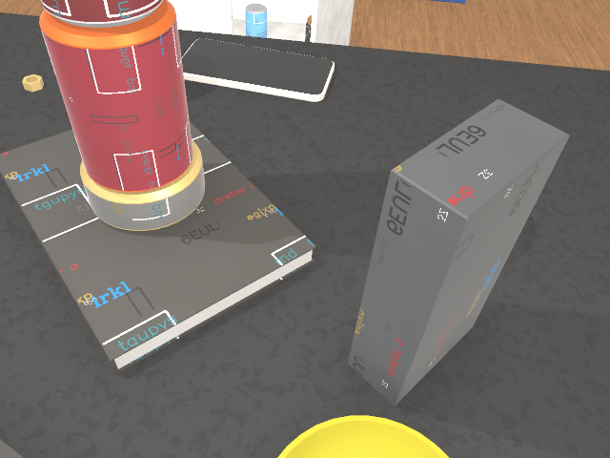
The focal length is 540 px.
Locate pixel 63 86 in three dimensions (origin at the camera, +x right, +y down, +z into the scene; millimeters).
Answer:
(-138, -82, 307)

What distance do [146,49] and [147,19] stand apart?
18 mm

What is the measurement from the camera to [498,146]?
0.236m

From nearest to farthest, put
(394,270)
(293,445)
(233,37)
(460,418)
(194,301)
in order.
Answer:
(394,270) < (293,445) < (460,418) < (194,301) < (233,37)

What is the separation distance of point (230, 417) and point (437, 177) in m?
0.186

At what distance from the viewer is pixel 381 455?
29.2 cm

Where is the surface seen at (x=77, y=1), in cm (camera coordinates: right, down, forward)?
(-11.5, -11.5, 27.1)

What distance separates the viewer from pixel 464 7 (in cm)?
222.1

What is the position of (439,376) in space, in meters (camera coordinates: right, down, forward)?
(0.084, 0.092, 0.336)

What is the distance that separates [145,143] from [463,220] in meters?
0.207

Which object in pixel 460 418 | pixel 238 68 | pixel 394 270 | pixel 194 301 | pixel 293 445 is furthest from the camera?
pixel 238 68

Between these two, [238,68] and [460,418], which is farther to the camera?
[238,68]

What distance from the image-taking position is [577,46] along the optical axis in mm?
2037

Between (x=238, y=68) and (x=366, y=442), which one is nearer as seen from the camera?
(x=366, y=442)

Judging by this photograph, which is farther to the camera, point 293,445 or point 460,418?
point 460,418

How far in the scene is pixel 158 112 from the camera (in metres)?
0.321

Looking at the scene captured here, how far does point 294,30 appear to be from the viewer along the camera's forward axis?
1.983 meters

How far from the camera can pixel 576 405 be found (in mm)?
327

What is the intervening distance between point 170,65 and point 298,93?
235 millimetres

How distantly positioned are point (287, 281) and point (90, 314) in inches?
5.14

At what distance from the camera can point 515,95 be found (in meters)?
0.564

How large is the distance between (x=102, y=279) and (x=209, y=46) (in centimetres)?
32.9

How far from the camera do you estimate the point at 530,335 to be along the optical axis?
36.0cm
